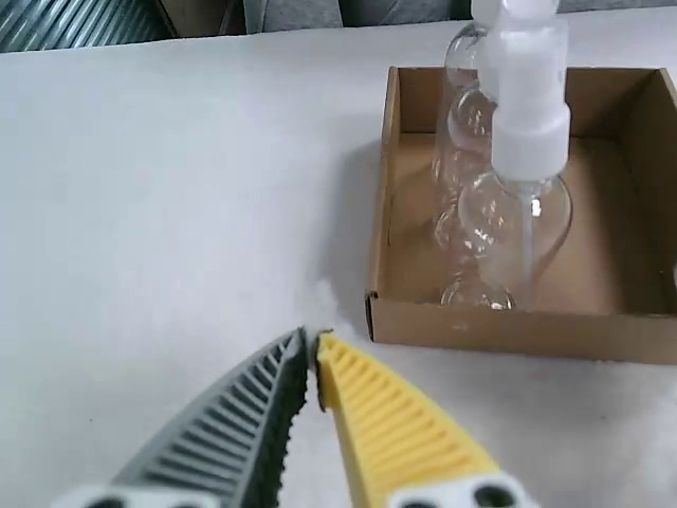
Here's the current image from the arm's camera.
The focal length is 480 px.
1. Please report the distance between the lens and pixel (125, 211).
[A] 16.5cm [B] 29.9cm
B
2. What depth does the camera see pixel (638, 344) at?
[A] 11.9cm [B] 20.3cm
B
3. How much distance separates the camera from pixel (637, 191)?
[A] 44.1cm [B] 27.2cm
B
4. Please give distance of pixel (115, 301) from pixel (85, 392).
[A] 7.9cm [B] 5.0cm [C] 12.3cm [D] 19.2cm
B
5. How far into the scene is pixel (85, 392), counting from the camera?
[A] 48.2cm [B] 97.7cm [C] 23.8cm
C
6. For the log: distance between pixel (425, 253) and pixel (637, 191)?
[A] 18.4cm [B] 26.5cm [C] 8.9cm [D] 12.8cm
D
